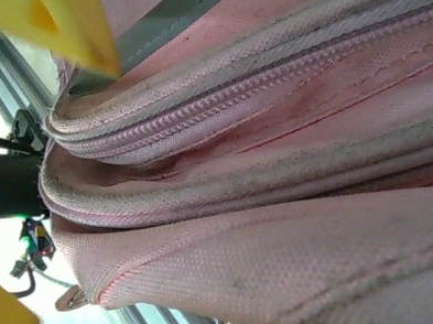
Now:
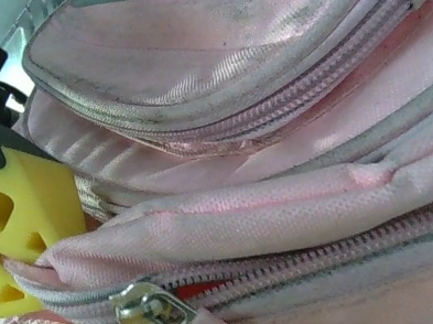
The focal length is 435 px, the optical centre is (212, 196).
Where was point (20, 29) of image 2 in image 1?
out of view
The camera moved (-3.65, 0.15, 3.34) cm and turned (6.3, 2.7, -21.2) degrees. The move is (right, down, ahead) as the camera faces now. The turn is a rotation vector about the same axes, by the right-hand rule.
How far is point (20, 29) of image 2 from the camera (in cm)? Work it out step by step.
In image 1: out of view, so can't triangulate
Estimated depth ≈ 57.4 cm
